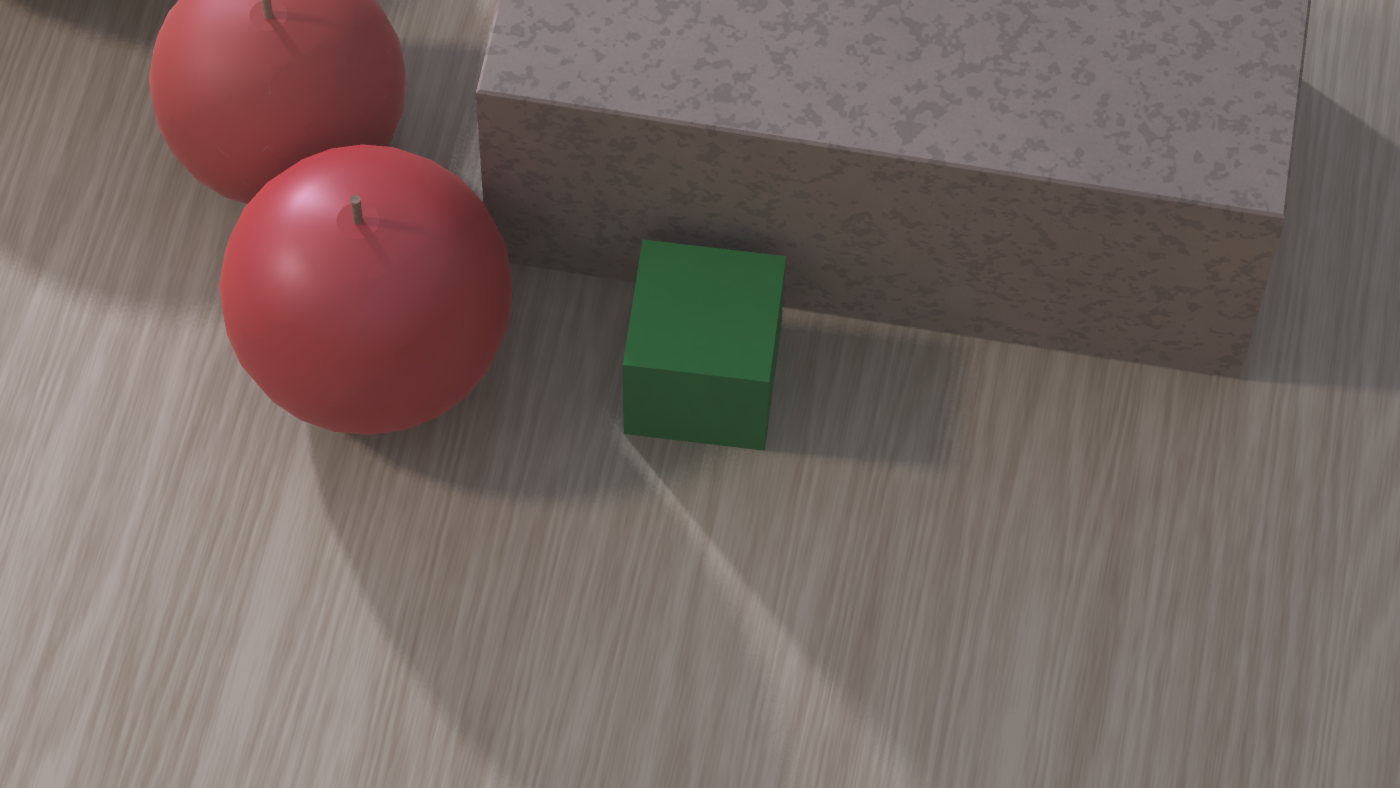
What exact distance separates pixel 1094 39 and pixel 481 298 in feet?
0.556

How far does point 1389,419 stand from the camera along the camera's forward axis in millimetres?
1007

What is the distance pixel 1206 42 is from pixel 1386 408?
0.117m

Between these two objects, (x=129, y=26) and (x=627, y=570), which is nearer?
(x=627, y=570)

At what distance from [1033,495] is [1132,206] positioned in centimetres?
9.0

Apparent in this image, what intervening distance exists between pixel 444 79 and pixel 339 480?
128mm

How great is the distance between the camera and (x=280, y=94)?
3.226 ft

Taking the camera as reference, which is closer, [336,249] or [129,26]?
[336,249]

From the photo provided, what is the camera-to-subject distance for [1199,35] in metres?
0.965

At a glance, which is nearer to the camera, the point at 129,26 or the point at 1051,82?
the point at 1051,82

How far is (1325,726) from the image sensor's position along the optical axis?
3.164 ft

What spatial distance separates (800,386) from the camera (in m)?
1.010

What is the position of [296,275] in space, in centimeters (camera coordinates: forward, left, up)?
(94.9, 10.1, 3.0)

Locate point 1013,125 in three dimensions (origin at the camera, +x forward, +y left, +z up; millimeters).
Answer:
(951, -79, 68)

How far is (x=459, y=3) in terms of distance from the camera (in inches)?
42.01

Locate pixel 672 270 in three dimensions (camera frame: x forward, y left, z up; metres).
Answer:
(0.982, 0.007, 0.032)

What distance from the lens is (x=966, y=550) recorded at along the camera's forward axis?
98.7 centimetres

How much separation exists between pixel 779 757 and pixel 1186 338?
157 millimetres

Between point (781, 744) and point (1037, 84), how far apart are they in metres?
0.180

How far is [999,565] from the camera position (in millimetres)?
985

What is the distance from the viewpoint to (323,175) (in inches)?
37.85
